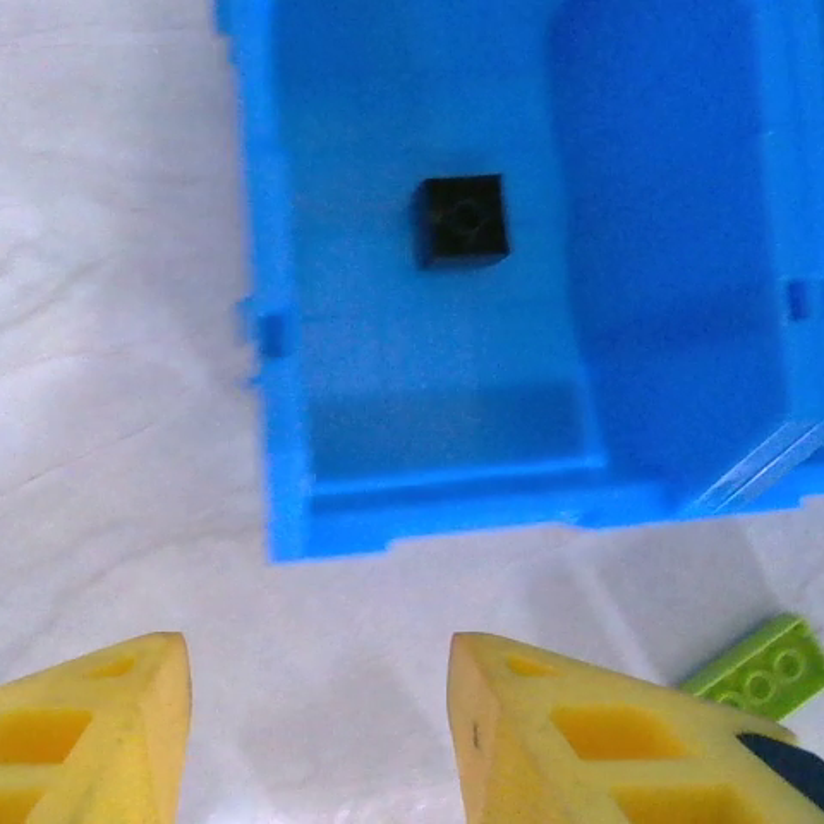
Which image half, left or right, should the arm drop a lid in so it is on the other side from the part of the tray near 273,430?
Answer: right
After spinning the image half a turn, is the tray near 273,430 on the left-hand side?
Answer: no
